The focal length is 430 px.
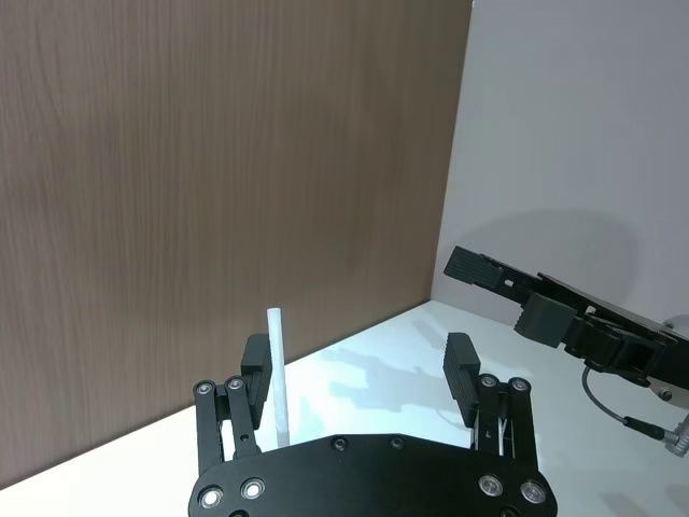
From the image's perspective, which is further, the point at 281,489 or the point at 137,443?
the point at 137,443

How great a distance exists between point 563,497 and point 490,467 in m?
0.357

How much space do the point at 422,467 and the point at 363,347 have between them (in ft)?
1.770

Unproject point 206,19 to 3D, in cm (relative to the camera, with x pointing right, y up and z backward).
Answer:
(-12.7, 22.2, -38.8)

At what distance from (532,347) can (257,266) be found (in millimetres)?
499

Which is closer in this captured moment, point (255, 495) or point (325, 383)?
point (255, 495)

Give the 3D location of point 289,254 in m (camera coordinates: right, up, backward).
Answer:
(-0.070, 0.008, -0.549)

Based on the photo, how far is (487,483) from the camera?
0.410 feet

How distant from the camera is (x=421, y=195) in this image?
76.2 centimetres

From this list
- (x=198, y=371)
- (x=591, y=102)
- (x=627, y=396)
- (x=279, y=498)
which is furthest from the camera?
(x=591, y=102)

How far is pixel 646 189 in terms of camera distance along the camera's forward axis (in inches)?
24.32

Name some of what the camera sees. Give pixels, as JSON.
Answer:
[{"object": "straw", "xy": [278, 372]}]

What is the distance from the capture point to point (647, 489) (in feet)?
1.367

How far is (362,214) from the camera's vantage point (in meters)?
0.646

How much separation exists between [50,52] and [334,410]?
0.437 meters

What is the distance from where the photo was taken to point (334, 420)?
19.19 inches

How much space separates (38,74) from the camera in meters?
0.305

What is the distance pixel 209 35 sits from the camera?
1.294ft
